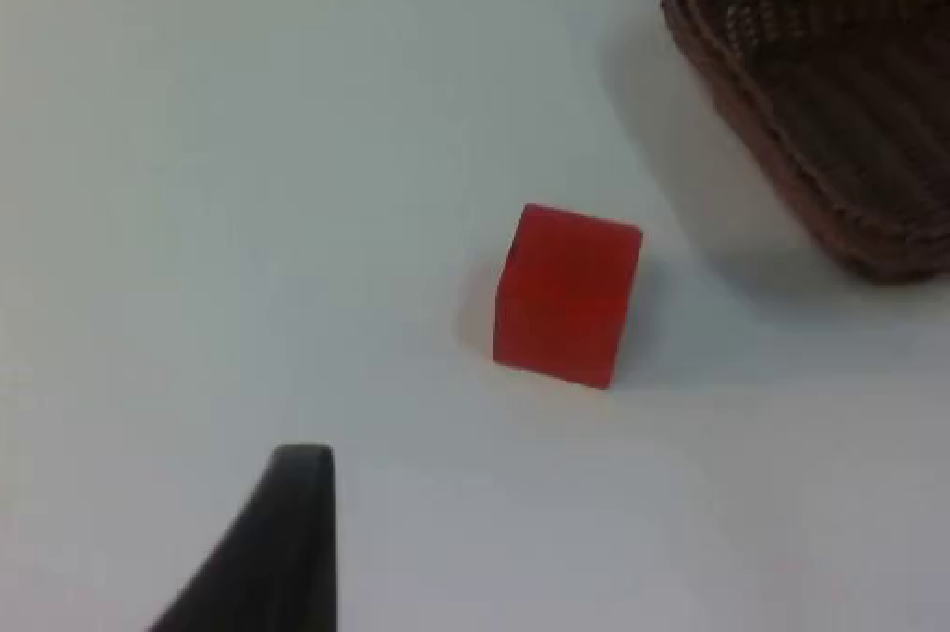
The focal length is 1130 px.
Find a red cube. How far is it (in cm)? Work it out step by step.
Location: (566, 281)
Edge pixels: (546, 372), (580, 215)
Size in the image = sqrt((580 - 546)^2 + (372 - 215)^2) = 161 px
Actual size: about 6.6 cm
Depth = focal length * actual size / size in the image = 1130 * 6.6 / 161 = 46.3 cm
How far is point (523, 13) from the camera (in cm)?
62.0
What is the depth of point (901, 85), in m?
0.55
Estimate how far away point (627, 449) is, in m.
0.45
